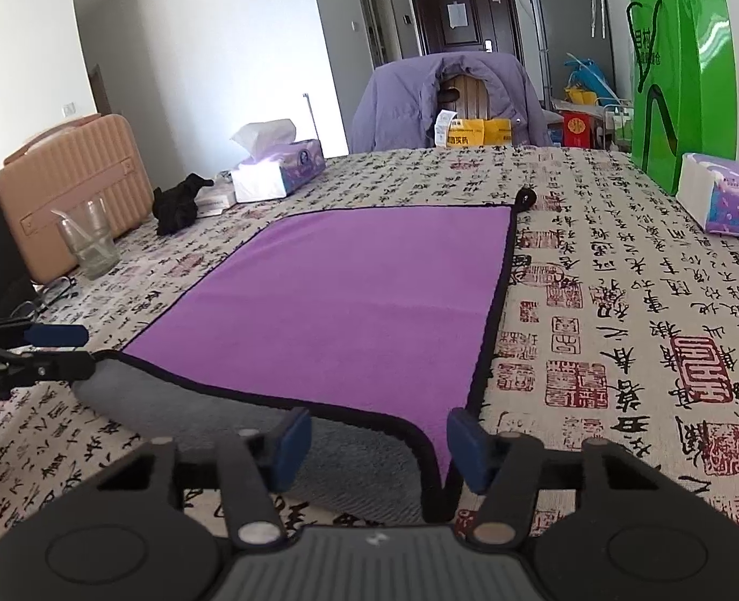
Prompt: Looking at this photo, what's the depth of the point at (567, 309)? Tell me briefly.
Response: The z-distance from the camera to the point at (567, 309) is 24.5 cm.

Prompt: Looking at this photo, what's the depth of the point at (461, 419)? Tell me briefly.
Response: The z-distance from the camera to the point at (461, 419) is 10.5 cm.

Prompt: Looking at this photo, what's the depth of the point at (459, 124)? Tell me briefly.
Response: The z-distance from the camera to the point at (459, 124) is 82.2 cm.

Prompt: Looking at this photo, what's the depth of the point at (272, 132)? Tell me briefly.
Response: The z-distance from the camera to the point at (272, 132) is 60.5 cm.

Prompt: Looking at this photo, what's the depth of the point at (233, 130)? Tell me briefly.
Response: The z-distance from the camera to the point at (233, 130) is 316.4 cm.

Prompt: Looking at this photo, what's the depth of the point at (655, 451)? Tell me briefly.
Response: The z-distance from the camera to the point at (655, 451) is 14.2 cm.

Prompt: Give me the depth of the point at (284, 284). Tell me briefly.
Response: The point at (284, 284) sits 34.1 cm from the camera.

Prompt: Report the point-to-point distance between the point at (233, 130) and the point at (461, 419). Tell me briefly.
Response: distance from the point at (233, 130) to the point at (461, 419) is roughly 363.4 cm

